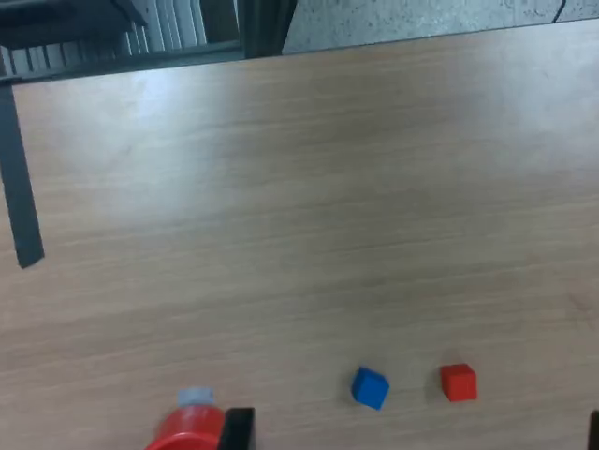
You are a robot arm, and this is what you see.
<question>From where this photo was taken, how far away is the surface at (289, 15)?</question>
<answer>The camera is 0.658 m from the surface at (289, 15).</answer>
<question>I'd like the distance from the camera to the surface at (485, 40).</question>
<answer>That's 0.525 m.</answer>
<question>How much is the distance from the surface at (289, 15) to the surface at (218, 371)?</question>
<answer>Close to 0.401 m.</answer>
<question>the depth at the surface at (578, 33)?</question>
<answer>I'd estimate 0.533 m.</answer>
